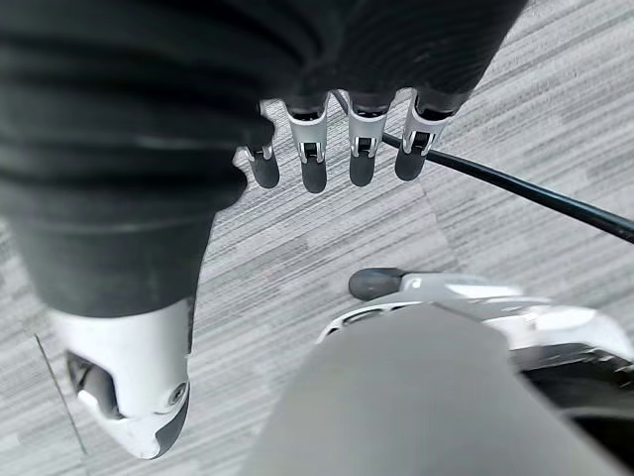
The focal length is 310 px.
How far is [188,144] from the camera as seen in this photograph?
55 millimetres

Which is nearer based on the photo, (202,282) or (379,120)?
(379,120)

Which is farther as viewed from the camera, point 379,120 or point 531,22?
point 531,22

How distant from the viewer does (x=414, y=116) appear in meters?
0.126

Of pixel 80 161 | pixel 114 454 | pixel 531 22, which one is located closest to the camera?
pixel 80 161

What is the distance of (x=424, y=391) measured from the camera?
0.411 feet

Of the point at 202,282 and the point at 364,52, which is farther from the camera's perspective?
the point at 202,282

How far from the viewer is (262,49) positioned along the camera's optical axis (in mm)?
57

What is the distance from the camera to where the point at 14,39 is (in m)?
0.043

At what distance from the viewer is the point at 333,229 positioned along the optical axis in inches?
22.24

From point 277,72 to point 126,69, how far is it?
0.097 ft

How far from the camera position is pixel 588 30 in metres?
0.492

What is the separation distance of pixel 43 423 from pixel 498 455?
891 mm

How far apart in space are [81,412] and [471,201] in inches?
34.05

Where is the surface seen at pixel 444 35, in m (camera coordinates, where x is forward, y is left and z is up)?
(0.067, -0.031, 0.047)

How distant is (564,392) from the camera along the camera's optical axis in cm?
14.8

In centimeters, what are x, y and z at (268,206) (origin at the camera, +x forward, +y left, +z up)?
(58.2, 6.1, 8.6)

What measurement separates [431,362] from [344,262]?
1.381 ft

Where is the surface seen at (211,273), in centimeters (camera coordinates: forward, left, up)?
(60.0, 17.4, -4.0)

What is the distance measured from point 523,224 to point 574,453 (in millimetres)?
526

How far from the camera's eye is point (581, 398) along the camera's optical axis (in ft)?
0.466

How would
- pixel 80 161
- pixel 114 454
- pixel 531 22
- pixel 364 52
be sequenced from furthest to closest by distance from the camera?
pixel 114 454 > pixel 531 22 > pixel 364 52 > pixel 80 161

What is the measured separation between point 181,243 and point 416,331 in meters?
0.149
